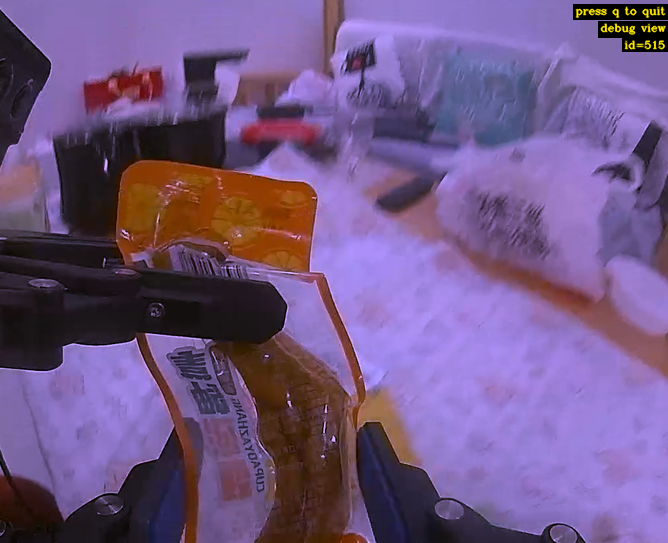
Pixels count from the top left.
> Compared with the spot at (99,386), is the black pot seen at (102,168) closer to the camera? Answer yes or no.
No
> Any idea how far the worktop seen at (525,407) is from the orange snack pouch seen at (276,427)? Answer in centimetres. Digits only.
26.1
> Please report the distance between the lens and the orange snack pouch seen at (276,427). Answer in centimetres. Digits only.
11.1
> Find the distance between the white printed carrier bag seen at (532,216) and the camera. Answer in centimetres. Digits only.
40.3
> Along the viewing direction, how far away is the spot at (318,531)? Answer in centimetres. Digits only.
10.6
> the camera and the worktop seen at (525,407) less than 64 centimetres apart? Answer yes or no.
Yes
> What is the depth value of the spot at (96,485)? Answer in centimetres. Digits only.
20.0
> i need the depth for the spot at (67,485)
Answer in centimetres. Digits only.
19.5
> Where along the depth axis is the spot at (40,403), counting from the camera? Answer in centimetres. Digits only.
24.6
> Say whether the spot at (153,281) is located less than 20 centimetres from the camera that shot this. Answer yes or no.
Yes
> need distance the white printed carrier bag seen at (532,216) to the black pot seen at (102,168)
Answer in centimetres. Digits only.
51.5
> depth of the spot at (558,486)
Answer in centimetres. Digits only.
23.1
